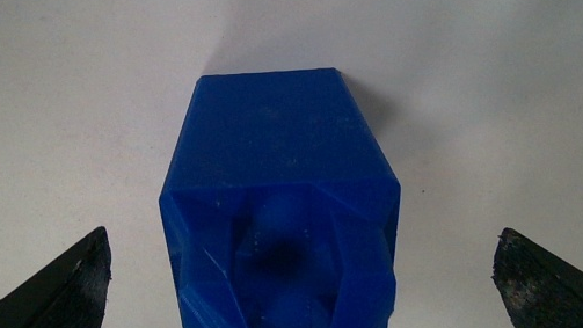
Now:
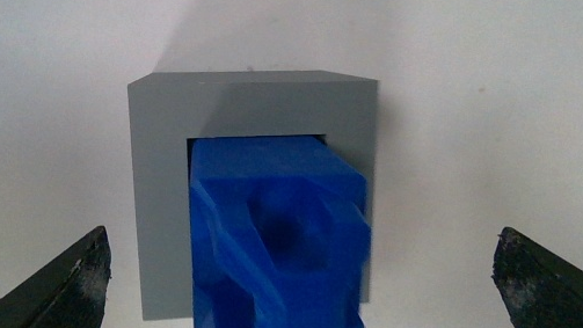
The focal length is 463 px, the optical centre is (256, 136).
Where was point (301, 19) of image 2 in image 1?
out of view
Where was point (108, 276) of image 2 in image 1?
on the gripper
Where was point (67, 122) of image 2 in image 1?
out of view
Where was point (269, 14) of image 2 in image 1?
out of view
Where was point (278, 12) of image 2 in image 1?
out of view
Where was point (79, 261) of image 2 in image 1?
on the gripper
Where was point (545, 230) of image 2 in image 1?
out of view
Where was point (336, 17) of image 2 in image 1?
out of view
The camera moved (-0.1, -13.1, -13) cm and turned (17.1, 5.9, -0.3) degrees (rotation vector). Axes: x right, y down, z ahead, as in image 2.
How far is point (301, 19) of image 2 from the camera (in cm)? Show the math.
Same point in image 1: out of view, so can't triangulate
Depth by eye ≈ 24.0 cm
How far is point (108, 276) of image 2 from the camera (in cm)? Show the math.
Same point in image 1: it moves with the camera, so can't triangulate
Depth by eye ≈ 10.0 cm
